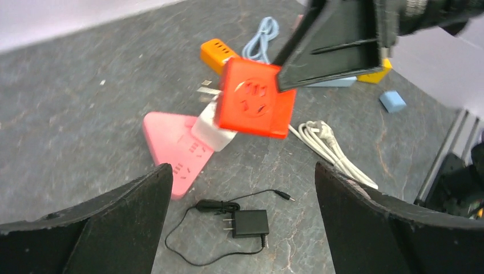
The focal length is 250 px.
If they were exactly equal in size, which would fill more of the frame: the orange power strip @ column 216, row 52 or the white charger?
The white charger
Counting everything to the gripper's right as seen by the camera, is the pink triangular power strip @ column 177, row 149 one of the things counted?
No
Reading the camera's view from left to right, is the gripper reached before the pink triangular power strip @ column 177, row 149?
No
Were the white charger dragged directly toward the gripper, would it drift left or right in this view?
Right
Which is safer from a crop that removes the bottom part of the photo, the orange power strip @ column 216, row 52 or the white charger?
The orange power strip
